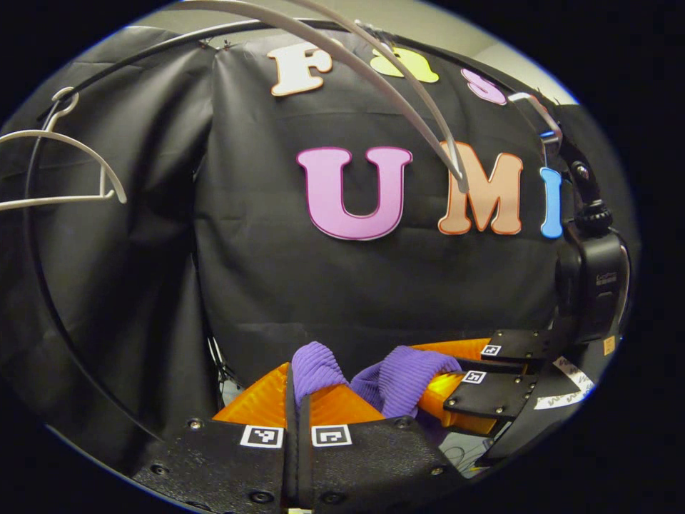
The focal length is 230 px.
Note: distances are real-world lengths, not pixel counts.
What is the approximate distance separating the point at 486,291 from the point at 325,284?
51.1 cm

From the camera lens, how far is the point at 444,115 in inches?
19.02

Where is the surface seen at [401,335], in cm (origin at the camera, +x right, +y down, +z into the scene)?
(18.5, 26.1, 63.5)

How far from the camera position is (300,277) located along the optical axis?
1.935 feet

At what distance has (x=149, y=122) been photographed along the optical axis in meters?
0.326

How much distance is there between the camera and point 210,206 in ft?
1.936

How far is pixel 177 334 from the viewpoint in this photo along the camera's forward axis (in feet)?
1.552

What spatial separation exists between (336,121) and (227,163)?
0.350 m

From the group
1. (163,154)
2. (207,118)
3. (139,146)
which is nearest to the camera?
(139,146)

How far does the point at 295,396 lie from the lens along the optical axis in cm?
9.7

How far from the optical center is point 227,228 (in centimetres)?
59.6

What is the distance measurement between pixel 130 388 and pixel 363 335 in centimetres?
66.1

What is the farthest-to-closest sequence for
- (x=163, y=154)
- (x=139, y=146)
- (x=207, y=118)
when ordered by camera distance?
1. (x=207, y=118)
2. (x=163, y=154)
3. (x=139, y=146)

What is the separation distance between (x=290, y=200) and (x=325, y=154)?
0.169 m

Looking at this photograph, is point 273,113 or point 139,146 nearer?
point 139,146

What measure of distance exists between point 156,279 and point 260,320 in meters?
0.323

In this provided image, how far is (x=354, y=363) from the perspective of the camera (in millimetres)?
658

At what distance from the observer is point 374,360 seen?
656 mm

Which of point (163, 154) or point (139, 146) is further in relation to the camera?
point (163, 154)

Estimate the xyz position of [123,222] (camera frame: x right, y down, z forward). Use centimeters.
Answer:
(-46.6, -9.2, 31.9)

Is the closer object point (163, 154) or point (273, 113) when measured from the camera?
point (163, 154)

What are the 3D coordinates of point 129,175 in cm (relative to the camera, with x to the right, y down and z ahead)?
(-46.5, -21.9, 31.3)

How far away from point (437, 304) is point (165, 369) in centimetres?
78.3
